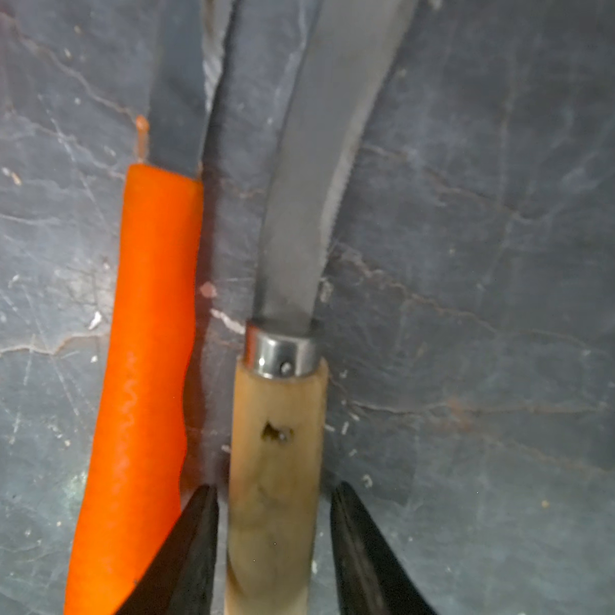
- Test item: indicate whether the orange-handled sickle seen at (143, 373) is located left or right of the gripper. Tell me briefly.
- I'd say left.
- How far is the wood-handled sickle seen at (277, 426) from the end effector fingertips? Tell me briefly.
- 38 millimeters from the fingertips.
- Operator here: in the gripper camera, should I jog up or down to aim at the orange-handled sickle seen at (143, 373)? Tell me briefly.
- That's a move up.
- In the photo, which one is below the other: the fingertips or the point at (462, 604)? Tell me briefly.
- The point at (462, 604) appears below the fingertips in the photo.
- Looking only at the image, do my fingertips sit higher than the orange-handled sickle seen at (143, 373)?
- No.
